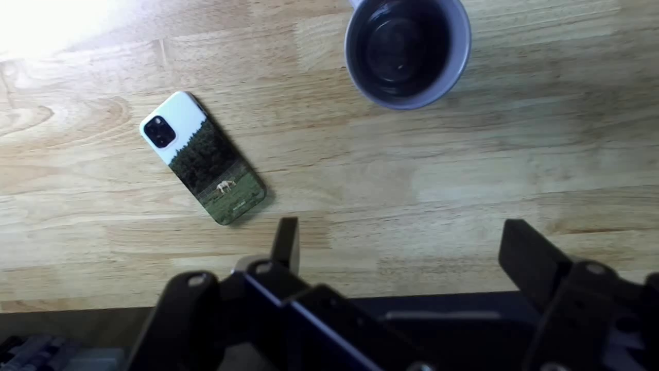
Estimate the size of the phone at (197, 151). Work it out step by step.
True size ~ 14.7 cm
Edge pixels: (159, 106), (247, 210)
Size in the image = sqrt((247 - 159)**2 + (210 - 106)**2) = 136 px
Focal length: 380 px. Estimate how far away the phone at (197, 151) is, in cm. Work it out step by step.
Depth = focal length * true size / size in the image = 380 * 14.7 / 136 = 41.1 cm
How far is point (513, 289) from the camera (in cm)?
44.7
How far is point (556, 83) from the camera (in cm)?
36.9
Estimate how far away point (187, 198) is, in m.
0.449
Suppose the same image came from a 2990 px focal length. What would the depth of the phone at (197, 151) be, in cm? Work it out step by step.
Depth = focal length * true size / size in the image = 2990 * 14.7 / 136 = 323.2 cm
